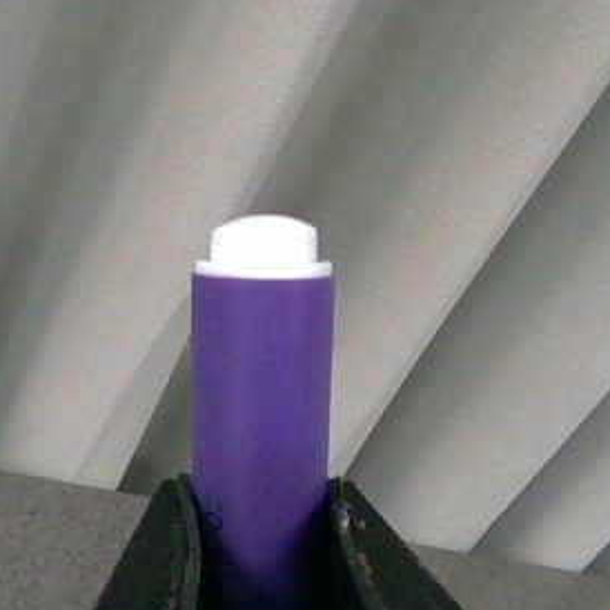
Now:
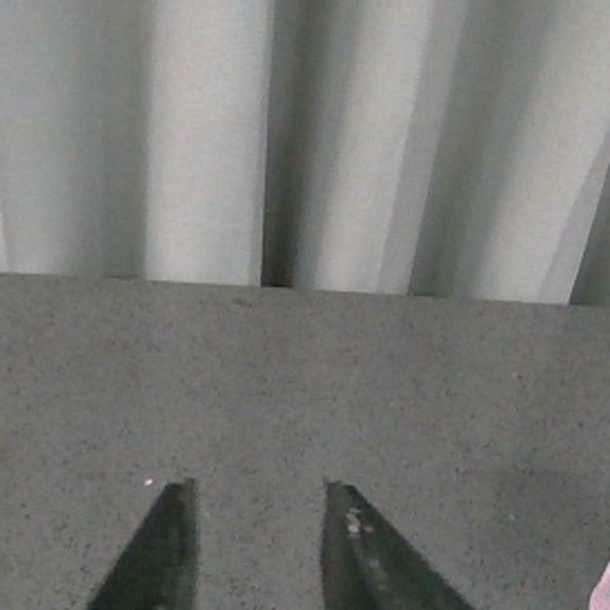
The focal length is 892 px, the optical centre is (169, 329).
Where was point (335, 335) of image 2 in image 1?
out of view
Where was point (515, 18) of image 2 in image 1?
[103, 71]
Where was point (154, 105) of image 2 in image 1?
out of view
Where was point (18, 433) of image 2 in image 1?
out of view
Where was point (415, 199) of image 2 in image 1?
out of view
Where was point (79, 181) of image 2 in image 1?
out of view
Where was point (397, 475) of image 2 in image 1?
out of view
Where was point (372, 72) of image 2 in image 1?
out of view
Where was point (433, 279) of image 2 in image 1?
out of view
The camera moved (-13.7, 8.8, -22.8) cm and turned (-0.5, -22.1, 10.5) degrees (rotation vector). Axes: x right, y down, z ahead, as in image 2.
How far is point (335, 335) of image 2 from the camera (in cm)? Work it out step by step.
Match in image 1: out of view, so can't triangulate
Estimated depth ≈ 62.4 cm
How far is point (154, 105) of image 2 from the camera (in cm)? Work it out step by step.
Match in image 1: out of view, so can't triangulate
Estimated depth ≈ 61.6 cm
